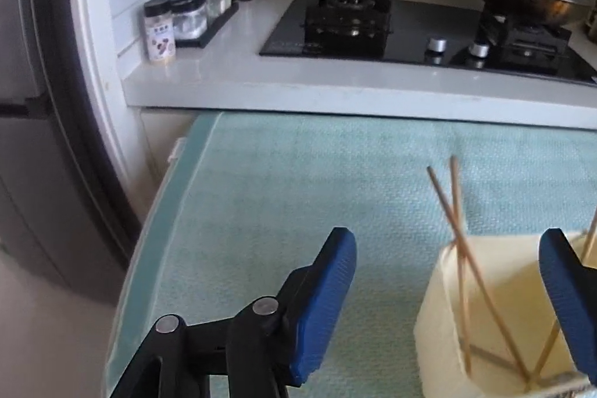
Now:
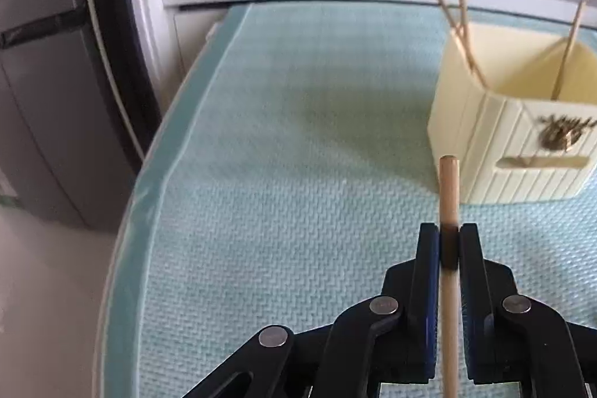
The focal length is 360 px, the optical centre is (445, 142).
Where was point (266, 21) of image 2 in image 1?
[233, 146]
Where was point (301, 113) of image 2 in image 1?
hidden
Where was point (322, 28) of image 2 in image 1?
[295, 162]
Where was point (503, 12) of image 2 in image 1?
[508, 124]
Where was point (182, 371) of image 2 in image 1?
out of view
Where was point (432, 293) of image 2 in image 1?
on the gripper
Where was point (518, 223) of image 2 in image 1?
out of view
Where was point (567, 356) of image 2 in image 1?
on the gripper
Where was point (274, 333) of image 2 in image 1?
on the gripper
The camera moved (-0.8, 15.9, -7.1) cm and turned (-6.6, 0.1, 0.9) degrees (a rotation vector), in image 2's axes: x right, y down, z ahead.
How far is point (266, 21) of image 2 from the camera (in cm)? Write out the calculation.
Match in image 1: (233, 146)
Lens distortion: too large to triangulate
Depth by eye ≈ 52.2 cm
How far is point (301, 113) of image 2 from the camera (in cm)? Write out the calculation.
Match in image 1: hidden, so can't triangulate
Depth by eye ≈ 38.3 cm
